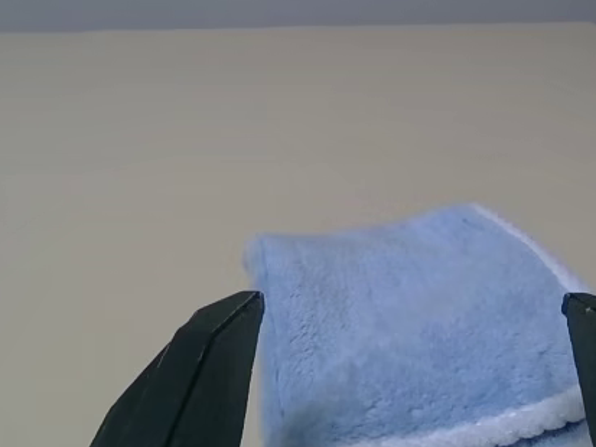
<question>Is the surface at [500, 6] more distant from the camera than 200cm? Write 1 for yes and 0 for no.</question>
<answer>0</answer>
<question>Please tell me the depth of the surface at [412, 165] as seen from the camera. Report lengths in cm. A rough figure will do. Digits only.</question>
<answer>44</answer>
<question>between the surface at [84, 358] and the surface at [306, 289] which is further from camera</question>
<answer>surface at [84, 358]</answer>
<question>From where this photo was taken, how far away is the surface at [386, 204]? Report lengths in cm. A rough figure will do. Digits only.</question>
<answer>38</answer>
<question>What depth would a depth sensor at the camera report for the surface at [52, 222]? Report lengths in cm. A rough figure will do. Digits only.</question>
<answer>39</answer>
<question>What's the depth of the surface at [518, 218] in this frame? Report lengths in cm. A rough figure will do. Digits only.</question>
<answer>36</answer>
<question>Measure the straight-line distance from the surface at [52, 222] to the surface at [518, 218]. Report lengths in cm. A rough figure will do. Digits only.</question>
<answer>30</answer>
